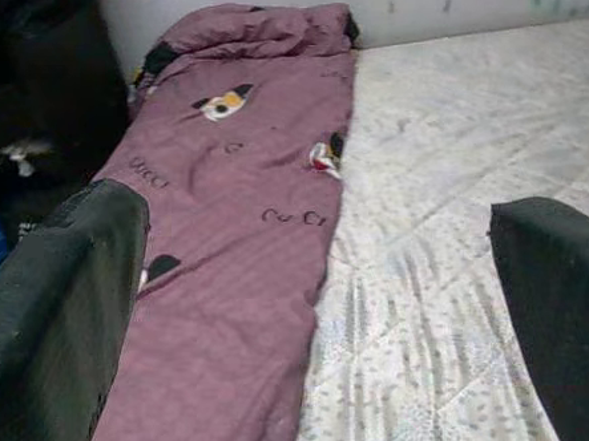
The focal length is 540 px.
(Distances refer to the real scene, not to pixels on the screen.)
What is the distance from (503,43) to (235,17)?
0.57 metres

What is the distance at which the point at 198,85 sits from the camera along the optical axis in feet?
3.75

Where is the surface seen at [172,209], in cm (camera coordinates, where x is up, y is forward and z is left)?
(1.7, 81.2, 18.4)

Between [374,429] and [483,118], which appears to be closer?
[374,429]

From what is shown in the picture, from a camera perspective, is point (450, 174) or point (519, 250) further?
point (450, 174)

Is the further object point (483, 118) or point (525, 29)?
point (525, 29)

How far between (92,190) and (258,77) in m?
1.06

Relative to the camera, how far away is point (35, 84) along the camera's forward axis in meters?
1.02

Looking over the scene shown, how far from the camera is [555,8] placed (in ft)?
3.84

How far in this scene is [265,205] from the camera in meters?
0.77

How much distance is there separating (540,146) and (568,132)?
0.06 m

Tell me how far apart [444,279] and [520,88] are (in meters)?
0.50

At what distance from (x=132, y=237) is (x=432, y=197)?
700 mm

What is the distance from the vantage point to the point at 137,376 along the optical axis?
1.883 ft

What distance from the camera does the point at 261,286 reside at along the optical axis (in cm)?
64.5

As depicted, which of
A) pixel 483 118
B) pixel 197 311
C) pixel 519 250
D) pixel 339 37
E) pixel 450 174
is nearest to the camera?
pixel 519 250

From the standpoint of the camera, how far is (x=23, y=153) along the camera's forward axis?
3.632 ft

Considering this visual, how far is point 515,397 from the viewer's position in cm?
50.2

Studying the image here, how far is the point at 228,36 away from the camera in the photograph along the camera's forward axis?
1.19 m

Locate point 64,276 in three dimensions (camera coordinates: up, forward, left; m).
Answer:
(-0.007, 0.067, 0.028)

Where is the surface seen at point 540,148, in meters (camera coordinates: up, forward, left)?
(0.106, 0.801, -0.360)

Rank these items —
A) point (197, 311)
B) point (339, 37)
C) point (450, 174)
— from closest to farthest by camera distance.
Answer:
point (197, 311) < point (450, 174) < point (339, 37)

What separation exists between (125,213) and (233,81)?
42.34 inches
